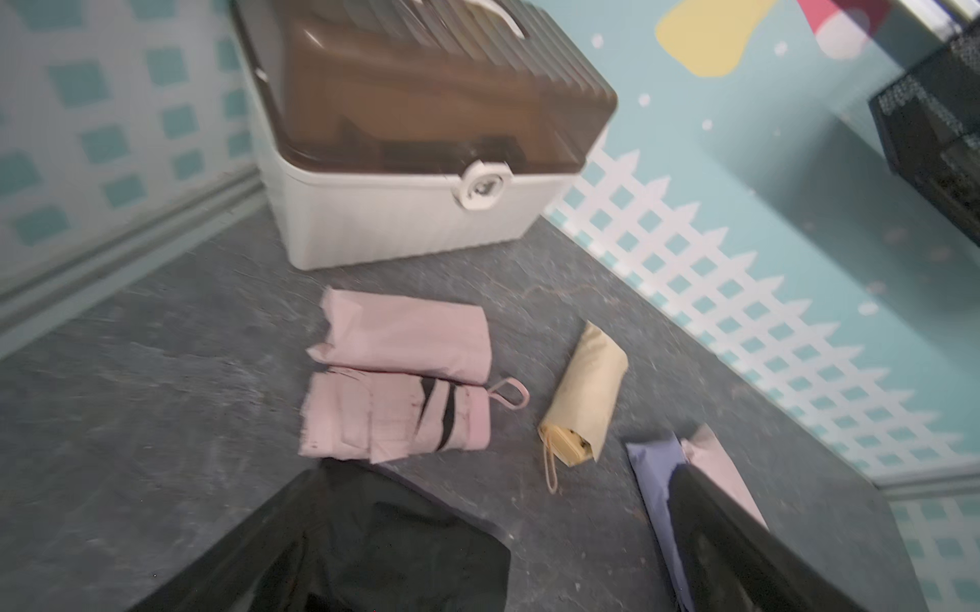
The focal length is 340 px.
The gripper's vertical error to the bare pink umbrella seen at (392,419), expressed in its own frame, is 11.1 cm down.
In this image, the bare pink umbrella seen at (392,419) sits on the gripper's left.
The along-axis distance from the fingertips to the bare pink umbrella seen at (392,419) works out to 13.5 cm.
